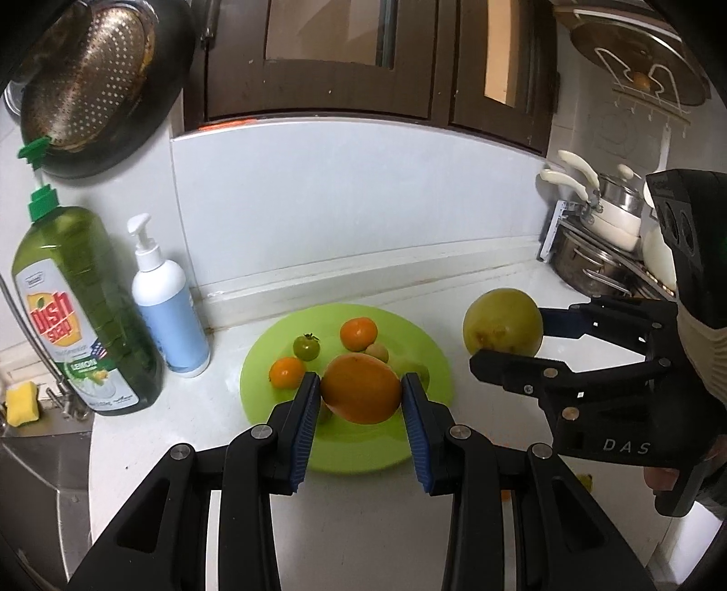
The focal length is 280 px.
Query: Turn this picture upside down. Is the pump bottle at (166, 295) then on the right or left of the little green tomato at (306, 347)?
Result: right
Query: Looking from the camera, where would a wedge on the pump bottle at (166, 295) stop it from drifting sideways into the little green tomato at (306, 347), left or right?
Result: right
